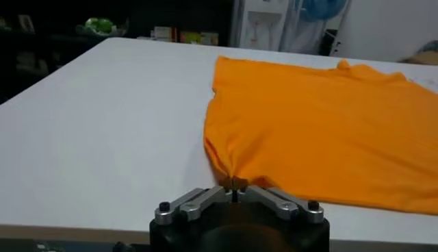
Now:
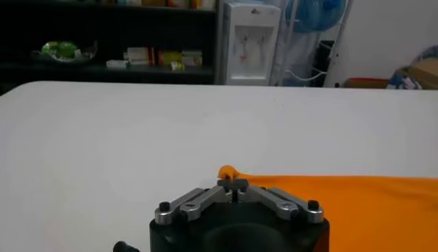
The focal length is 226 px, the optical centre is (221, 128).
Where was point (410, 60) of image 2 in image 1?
[412, 52]
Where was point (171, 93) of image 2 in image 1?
[197, 49]
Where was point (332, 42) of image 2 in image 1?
[336, 31]
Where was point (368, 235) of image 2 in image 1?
[286, 102]
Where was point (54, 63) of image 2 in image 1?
[94, 36]
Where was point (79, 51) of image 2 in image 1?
[115, 26]
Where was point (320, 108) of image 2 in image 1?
[290, 63]
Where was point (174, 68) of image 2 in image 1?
hidden
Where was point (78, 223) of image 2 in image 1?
[160, 88]
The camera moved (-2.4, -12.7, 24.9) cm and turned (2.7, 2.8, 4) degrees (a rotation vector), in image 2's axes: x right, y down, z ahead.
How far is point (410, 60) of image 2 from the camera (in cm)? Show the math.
Match in image 1: (412, 52)
Lens distortion: small
With the camera's turn undone = (412, 52) rotated by (-2.7, -2.8, -4) degrees = (386, 54)
Shift in x = 386 - 410 = -24 px
Pixels from centre = 386 - 221 = 165 px
Depth = (focal length * move right - pixels from centre * move ahead) / shift = (226 * (-2.4) - 165 * 24.9) / (-24) = (-542.4 - 4108.5) / (-24) = -4650.9 / (-24) = 193.8 cm
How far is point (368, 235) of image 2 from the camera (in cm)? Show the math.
Match in image 1: (286, 102)
Lens distortion: small
With the camera's turn undone = (286, 102) rotated by (-2.7, -2.8, -4) degrees = (272, 109)
Shift in y = 109 - 235 = -126 px
Pixels from centre = 109 - 128 = -19 px
Depth = (focal length * move down - pixels from centre * move ahead) / shift = (226 * (-12.7) - (-19) * 24.9) / (-126) = (-2870.2 - (-473.1)) / (-126) = -2397.1 / (-126) = 19.0 cm
